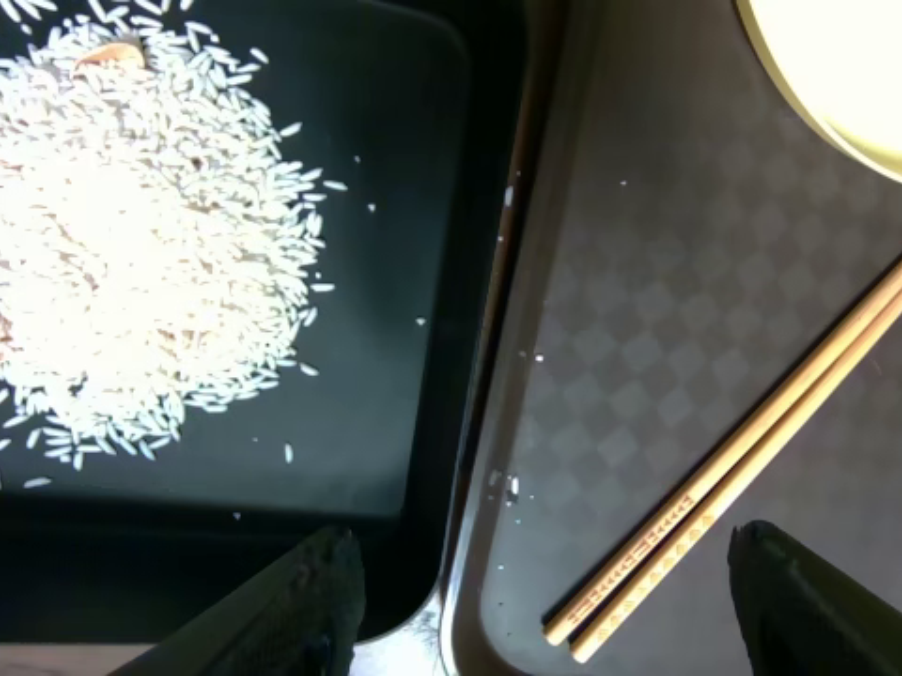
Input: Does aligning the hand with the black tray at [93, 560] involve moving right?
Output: no
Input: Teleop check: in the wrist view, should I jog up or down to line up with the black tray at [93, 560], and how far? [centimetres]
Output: down by 6.0 cm
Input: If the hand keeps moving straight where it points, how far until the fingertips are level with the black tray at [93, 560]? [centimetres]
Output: approximately 5.6 cm
